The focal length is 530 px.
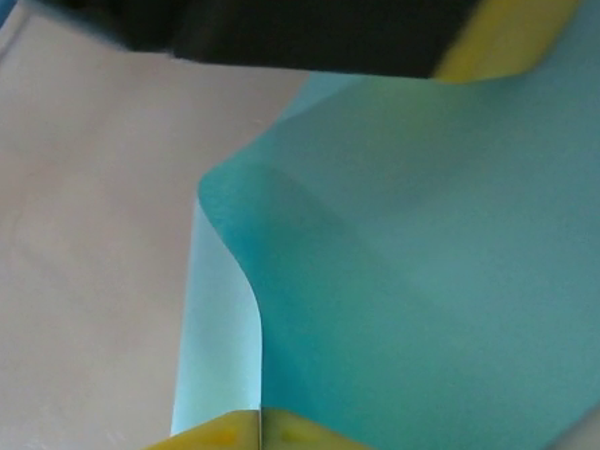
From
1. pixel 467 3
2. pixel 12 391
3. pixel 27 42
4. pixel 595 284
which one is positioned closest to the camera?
pixel 467 3

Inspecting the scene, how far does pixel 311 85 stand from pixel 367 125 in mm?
23

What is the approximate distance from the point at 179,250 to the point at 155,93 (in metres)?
0.06

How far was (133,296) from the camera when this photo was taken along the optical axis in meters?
0.17

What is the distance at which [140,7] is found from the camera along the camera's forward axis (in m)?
0.07

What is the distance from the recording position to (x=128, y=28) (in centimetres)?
6.9

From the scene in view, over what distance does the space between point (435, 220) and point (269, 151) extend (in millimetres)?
52

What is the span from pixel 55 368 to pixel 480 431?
0.15m

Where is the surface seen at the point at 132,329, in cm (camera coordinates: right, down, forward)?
(-5.4, 3.4, 16.4)

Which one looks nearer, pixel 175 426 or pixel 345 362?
pixel 345 362

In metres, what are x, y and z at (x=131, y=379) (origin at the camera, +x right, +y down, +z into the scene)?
(-0.053, 0.049, 0.160)

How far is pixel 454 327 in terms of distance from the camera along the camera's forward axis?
0.11 metres

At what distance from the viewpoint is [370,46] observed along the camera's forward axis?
72 millimetres

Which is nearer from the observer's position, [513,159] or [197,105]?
[513,159]

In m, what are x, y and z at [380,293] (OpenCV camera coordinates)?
(0.017, 0.015, 0.116)

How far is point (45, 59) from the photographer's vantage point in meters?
0.24

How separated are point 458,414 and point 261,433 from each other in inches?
1.67

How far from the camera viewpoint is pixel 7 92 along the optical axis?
264 millimetres

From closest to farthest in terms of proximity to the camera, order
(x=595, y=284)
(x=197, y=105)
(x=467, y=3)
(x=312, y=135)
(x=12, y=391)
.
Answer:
(x=467, y=3) < (x=595, y=284) < (x=312, y=135) < (x=197, y=105) < (x=12, y=391)

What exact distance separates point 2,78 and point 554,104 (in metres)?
0.27

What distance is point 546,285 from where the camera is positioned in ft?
0.32

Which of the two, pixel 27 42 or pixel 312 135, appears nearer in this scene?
pixel 312 135

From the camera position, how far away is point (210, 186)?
15.6cm
